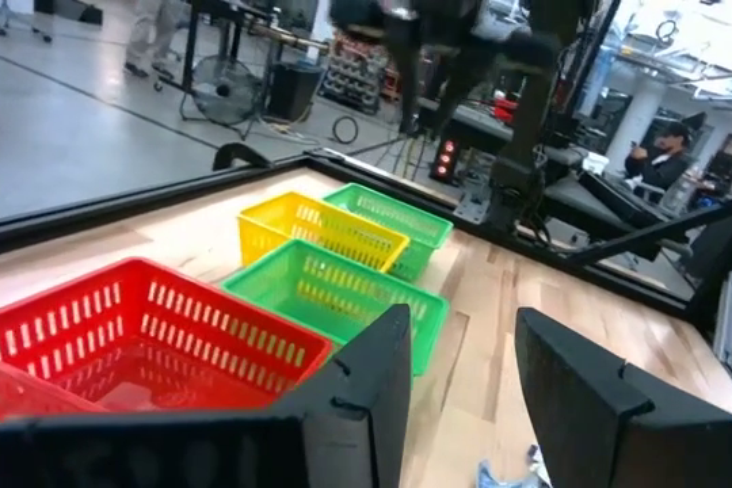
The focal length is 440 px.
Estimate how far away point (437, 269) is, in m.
0.695
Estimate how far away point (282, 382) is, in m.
0.356
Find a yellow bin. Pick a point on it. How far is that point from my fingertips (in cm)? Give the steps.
Where the fingertips would meet: at (469, 326), depth ≈ 11.0 cm
Yellow bin: at (290, 217), depth ≈ 55.3 cm
Forward = object depth - fingertip depth = 55.3 - 11.0 = 44.3 cm
Right of the fingertips ≈ -18.4 cm
Down from the fingertips ≈ -5.9 cm
Total distance = √(forward² + right² + down²) = √(44.3² + (-18.4)² + (-5.9)²) = 48.3 cm
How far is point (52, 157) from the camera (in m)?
2.318
